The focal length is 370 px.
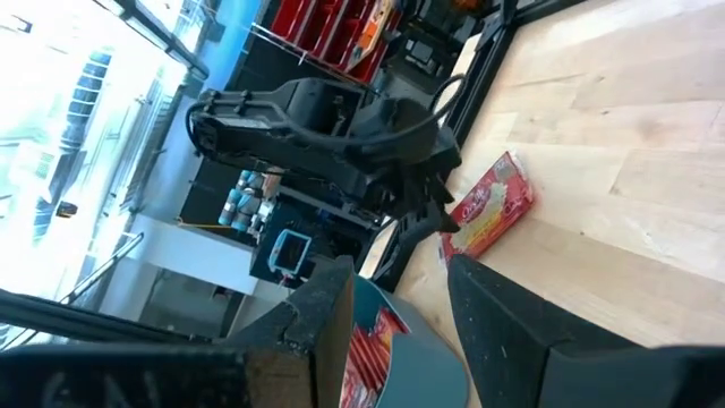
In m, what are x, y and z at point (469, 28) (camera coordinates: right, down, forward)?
(0.793, -1.338, 2.749)

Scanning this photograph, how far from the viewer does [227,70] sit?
4.253m

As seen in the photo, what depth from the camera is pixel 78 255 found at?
151.51 inches

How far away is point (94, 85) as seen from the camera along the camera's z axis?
3.317 metres

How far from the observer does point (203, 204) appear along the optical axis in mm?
4489

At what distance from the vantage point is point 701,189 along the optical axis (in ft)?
0.923

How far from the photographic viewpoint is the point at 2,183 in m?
3.016

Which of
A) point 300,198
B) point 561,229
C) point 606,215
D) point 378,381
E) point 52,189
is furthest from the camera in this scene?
point 52,189

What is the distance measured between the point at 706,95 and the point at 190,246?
16.885 ft

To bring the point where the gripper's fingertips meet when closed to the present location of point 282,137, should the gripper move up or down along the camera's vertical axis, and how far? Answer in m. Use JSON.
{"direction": "up", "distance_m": 0.095}

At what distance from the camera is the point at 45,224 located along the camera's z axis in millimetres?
3383

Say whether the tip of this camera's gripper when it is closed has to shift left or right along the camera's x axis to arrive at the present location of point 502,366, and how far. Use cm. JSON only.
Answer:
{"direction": "right", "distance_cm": 1.7}

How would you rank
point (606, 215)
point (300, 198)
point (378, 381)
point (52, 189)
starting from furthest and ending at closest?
1. point (52, 189)
2. point (300, 198)
3. point (378, 381)
4. point (606, 215)

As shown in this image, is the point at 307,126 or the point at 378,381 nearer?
the point at 307,126

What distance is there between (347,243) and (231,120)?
2488 mm

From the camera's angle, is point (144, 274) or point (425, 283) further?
point (144, 274)

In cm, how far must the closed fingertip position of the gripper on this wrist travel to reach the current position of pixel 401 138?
26.3

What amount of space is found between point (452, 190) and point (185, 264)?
16.141 feet

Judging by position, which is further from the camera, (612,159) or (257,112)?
(257,112)

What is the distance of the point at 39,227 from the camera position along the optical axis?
130.73 inches

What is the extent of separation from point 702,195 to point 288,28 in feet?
12.885

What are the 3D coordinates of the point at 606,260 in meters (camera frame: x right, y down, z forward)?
(0.219, 0.048, 0.329)

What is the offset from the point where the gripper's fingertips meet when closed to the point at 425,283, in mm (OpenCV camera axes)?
(86, 103, 474)

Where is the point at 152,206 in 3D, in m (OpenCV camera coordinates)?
(-2.662, -0.001, 4.592)

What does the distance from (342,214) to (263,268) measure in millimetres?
712

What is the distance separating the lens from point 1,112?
2795 millimetres

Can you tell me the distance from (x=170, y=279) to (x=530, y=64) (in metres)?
5.184
